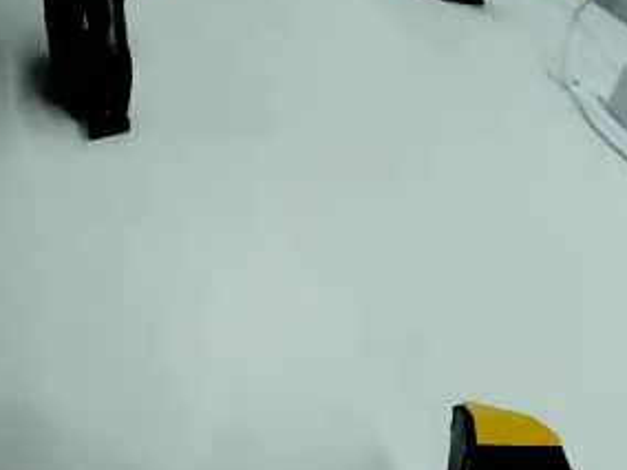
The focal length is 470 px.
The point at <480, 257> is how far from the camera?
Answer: 9.0 in.
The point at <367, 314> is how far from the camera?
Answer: 7.6 in.
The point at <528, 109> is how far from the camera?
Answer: 13.8 in.
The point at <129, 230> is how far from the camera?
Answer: 7.6 in.
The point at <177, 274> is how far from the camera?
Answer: 7.3 in.
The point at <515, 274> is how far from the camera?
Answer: 9.0 in.
